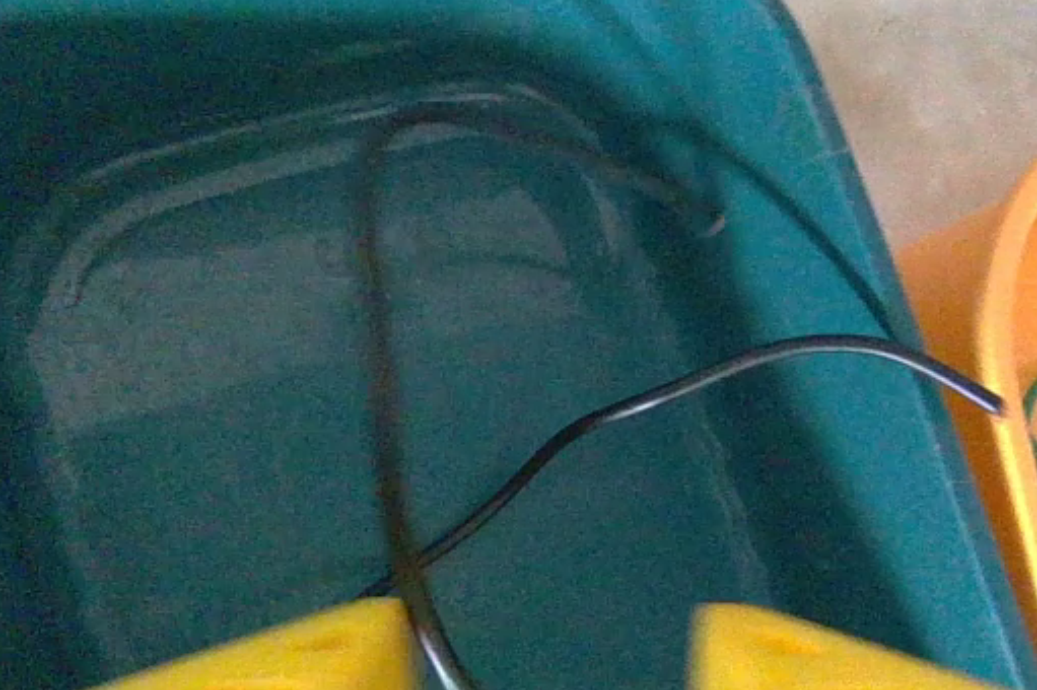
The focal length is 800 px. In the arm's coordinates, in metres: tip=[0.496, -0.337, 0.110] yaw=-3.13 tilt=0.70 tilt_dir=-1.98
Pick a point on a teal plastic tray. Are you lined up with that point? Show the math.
Teal plastic tray: at (153, 72)
Where the gripper would land if it went straight down: (430, 574)
Error right in the picture: about -0.058 m
Error up in the picture: about 0.092 m
Picture right, in the arm's axes = (cos(yaw), sin(yaw)) = (cos(-3.13), sin(-3.13)) = (-1.000, -0.012)
Picture up, in the arm's axes = (-sin(yaw), cos(yaw)) = (0.012, -1.000)
Move = error right * picture right + error up * picture up = -0.058 * (-1.000, -0.012) + 0.092 * (0.012, -1.000) = (0.059, -0.091) m
Goal = tip + move = (0.496, -0.337) + (0.059, -0.091) = (0.555, -0.428) m
Length of the move = sqrt(0.059^2 + (-0.091)^2) = 0.108 m
Lined up (within 0.02 m)? 0.108 >= 0.02, so no
